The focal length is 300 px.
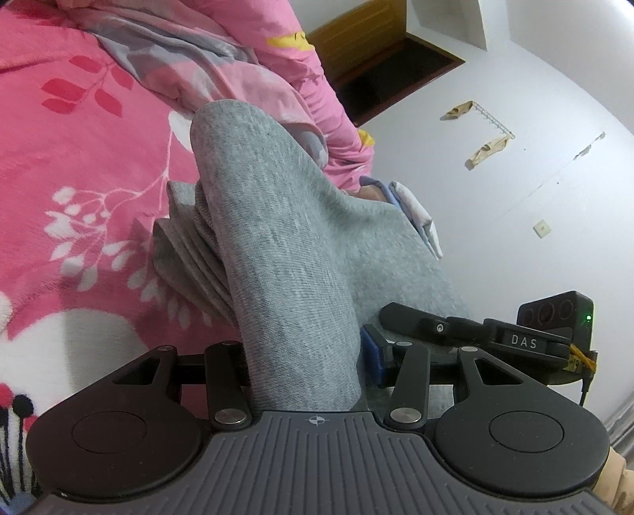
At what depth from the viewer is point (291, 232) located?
10.0 cm

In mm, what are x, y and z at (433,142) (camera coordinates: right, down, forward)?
(765, -785, 1754)

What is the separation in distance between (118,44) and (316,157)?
42.9 centimetres

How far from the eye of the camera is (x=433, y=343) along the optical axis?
0.167 meters

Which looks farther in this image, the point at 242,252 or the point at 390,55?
the point at 390,55

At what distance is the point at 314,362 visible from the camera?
0.088m

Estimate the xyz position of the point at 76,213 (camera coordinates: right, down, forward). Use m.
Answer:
(-0.149, -0.029, 0.136)

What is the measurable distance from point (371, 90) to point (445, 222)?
145.7 centimetres

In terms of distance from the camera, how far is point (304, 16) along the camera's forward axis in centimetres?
184.9

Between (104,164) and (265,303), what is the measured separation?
0.675 ft

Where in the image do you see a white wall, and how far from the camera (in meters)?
(535,119), 1.423 meters

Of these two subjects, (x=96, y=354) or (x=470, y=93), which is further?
(x=470, y=93)

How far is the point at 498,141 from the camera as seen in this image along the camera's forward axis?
4.994 ft

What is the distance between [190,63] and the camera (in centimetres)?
33.7

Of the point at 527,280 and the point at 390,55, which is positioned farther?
the point at 390,55

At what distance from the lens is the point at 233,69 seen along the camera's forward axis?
1.300 feet

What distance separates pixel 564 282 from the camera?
114.0 centimetres

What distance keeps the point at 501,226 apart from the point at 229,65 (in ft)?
5.067

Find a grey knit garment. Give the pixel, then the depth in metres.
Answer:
(277, 238), 0.096 metres
